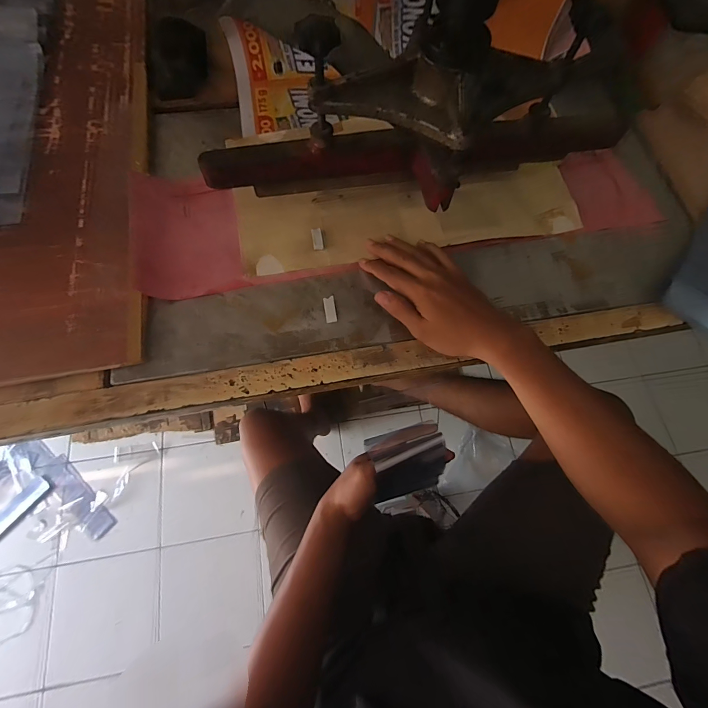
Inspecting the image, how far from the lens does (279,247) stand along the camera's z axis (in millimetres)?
428

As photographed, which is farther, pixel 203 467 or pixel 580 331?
pixel 203 467

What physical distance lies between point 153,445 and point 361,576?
1.019 m

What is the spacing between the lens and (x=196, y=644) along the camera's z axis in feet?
3.529

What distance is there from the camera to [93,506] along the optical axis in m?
1.139

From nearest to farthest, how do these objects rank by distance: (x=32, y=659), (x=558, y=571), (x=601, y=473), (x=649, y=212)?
(x=601, y=473), (x=649, y=212), (x=558, y=571), (x=32, y=659)

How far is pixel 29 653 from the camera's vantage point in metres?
1.012

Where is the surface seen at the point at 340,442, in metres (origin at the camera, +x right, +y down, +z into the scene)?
(-0.049, 0.313, 1.242)

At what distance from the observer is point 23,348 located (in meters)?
0.403

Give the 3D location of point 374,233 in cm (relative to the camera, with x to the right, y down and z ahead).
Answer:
(2.6, -15.2, 44.4)

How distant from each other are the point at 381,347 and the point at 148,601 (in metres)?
1.212

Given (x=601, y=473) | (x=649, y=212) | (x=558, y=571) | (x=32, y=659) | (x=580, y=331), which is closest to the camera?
(x=601, y=473)

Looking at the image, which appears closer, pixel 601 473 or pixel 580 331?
pixel 601 473

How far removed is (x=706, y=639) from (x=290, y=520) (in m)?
0.491

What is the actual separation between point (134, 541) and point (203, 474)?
0.270 m

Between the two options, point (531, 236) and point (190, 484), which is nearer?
point (531, 236)

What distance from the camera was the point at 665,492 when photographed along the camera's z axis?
1.077 feet

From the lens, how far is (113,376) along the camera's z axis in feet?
1.212

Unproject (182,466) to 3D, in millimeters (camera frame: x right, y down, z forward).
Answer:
(-586, 383, 1195)

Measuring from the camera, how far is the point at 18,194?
0.431 m

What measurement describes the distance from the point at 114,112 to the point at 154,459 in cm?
105.0

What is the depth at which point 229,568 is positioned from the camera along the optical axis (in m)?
1.203

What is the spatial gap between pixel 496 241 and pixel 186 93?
0.498m
